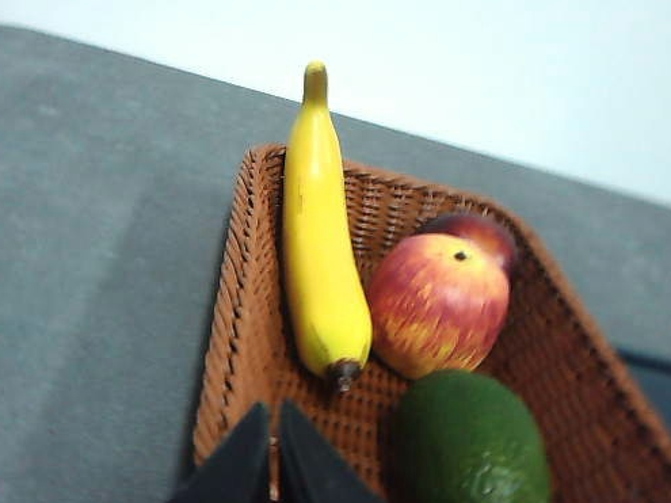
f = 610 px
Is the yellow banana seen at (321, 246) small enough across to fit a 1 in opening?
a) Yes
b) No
b)
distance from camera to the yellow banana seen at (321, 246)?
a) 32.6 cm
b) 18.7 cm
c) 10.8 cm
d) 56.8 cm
a)
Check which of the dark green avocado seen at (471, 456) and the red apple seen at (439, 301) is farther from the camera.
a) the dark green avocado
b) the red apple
b)
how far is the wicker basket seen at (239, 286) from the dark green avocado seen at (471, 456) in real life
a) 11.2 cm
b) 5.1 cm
a)
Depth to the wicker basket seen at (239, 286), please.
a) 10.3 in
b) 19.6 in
a)
